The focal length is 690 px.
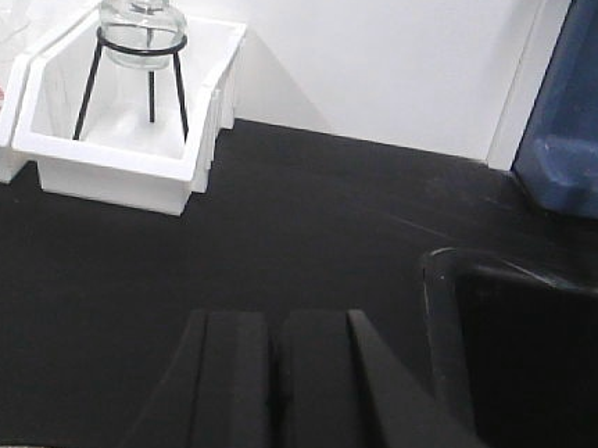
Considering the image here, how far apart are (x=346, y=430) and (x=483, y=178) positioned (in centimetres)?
68.7

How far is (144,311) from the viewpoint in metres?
0.51

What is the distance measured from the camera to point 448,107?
75.5 centimetres

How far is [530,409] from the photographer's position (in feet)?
2.24

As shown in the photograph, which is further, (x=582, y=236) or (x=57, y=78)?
(x=582, y=236)

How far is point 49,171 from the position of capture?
59.5 centimetres

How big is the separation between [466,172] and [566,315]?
0.20 metres

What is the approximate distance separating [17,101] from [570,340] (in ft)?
1.73

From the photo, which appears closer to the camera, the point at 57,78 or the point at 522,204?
the point at 57,78

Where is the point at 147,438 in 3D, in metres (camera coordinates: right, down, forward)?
(-0.018, 0.025, 0.082)

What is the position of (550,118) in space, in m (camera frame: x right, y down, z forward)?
(0.259, -0.109, 0.716)

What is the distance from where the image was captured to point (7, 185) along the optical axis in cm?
61.2

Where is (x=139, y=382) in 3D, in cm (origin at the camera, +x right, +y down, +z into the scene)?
(-10.5, 10.4, 45.8)

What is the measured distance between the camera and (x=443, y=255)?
0.62m

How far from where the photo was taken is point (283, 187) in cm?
67.6

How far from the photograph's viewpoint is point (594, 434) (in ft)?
2.27

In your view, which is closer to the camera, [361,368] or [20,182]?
[361,368]

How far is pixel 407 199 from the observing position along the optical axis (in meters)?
0.69

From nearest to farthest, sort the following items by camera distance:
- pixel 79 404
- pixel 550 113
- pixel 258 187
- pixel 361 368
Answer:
pixel 361 368 < pixel 79 404 < pixel 258 187 < pixel 550 113

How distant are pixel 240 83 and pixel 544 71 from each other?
1.056 feet

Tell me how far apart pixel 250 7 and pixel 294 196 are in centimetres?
21.3

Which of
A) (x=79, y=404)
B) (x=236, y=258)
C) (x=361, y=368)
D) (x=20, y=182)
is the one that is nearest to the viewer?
(x=361, y=368)
